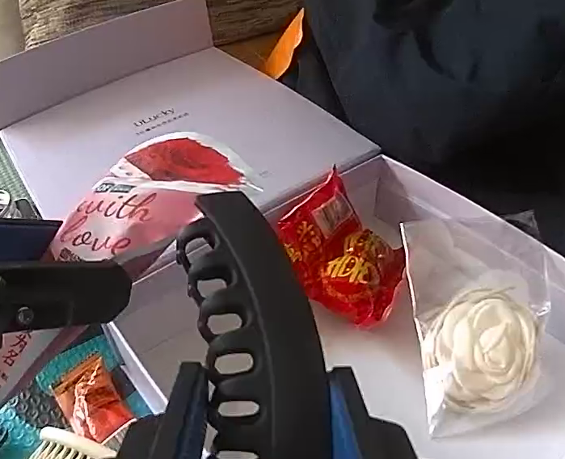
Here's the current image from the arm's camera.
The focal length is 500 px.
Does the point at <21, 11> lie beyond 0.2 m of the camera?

Yep.

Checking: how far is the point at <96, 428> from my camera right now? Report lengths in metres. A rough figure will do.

~0.24 m.

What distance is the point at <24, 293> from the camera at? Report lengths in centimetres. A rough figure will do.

~11 cm.

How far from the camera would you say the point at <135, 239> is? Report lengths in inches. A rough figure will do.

~6 in.

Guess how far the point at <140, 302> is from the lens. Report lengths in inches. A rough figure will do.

~11 in.

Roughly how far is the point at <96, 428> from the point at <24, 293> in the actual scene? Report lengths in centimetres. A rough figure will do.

~17 cm.

